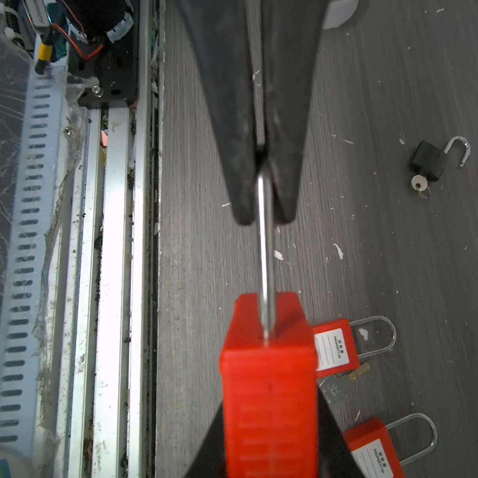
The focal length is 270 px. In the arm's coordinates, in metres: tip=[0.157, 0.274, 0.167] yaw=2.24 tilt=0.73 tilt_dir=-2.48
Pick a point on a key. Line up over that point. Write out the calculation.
Key: pixel (335, 384)
Going straight down, the gripper lands at: (271, 394)
Gap right in the image ≈ 0.058 m
Gap up in the image ≈ -0.030 m (as if seen from straight overhead; perspective puts the point's pixel above the landing spot)
Image right, in the arm's axes = (cos(yaw), sin(yaw)) = (cos(2.24), sin(2.24)) = (-0.620, 0.784)
Image up, in the arm's axes = (-sin(yaw), cos(yaw)) = (-0.784, -0.620)
Move = gap right * image right + gap up * image up = 0.058 * (-0.620, 0.784) + (-0.030) * (-0.784, -0.620) = (-0.012, 0.064) m
Target = tip + move = (0.157, 0.274) + (-0.012, 0.064) = (0.145, 0.338) m
Distance to move = sqrt((-0.012)^2 + 0.064^2) = 0.065 m
Lined up to begin with (within 0.02 m)? 0.065 >= 0.02, so no
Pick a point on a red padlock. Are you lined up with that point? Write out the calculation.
Red padlock: pixel (340, 357)
Going straight down, the gripper lands at: (271, 394)
Gap right in the image ≈ 0.059 m
Gap up in the image ≈ -0.007 m (as if seen from straight overhead; perspective puts the point's pixel above the landing spot)
Image right, in the arm's axes = (cos(yaw), sin(yaw)) = (cos(2.24), sin(2.24)) = (-0.620, 0.784)
Image up, in the arm's axes = (-sin(yaw), cos(yaw)) = (-0.784, -0.620)
Move = gap right * image right + gap up * image up = 0.059 * (-0.620, 0.784) + (-0.007) * (-0.784, -0.620) = (-0.031, 0.051) m
Target = tip + move = (0.157, 0.274) + (-0.031, 0.051) = (0.126, 0.325) m
Distance to move = sqrt((-0.031)^2 + 0.051^2) = 0.060 m
Lined up (within 0.02 m)? 0.060 >= 0.02, so no
